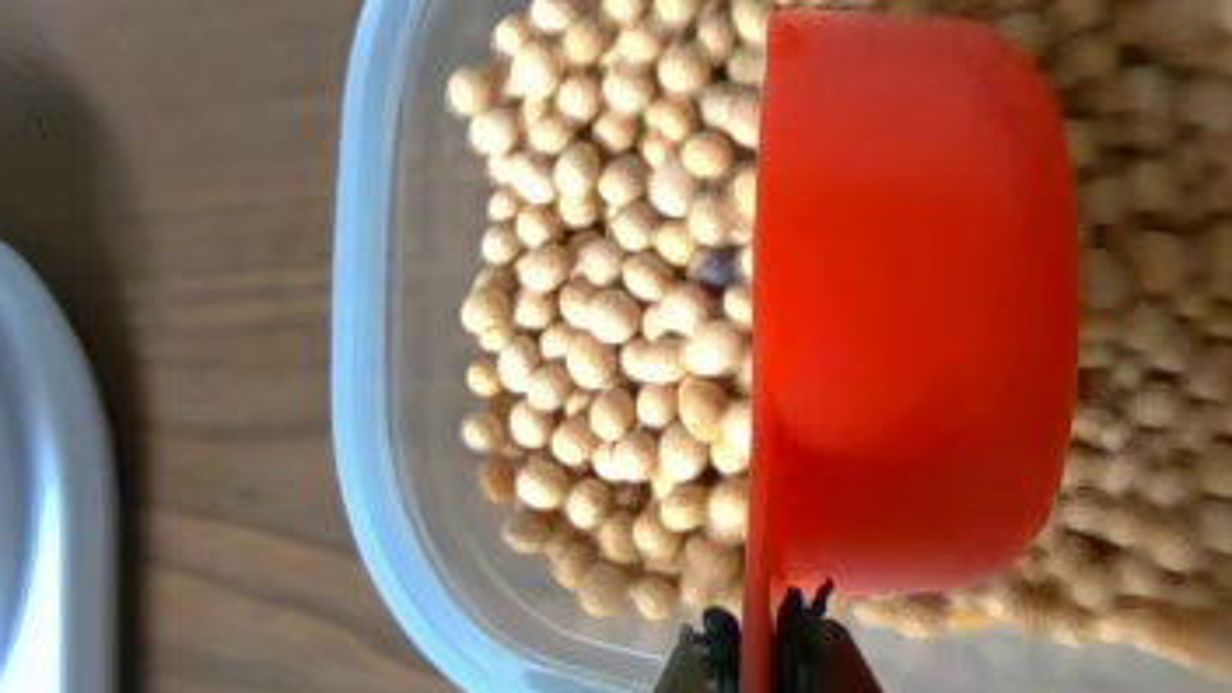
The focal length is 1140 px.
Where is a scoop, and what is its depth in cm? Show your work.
Position in the image: (918, 180)
Edges: (754, 371), (1073, 381)
Apparent size = √((1073 − 754)² + (381 − 371)²) = 319 px
Actual size ≈ 2.9 cm
Distance from the camera = focal length × actual size / apparent size = 1140 × 2.9 / 319 = 10.4 cm
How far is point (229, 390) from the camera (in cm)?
26.0
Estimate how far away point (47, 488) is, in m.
0.252
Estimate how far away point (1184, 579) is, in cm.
12.4
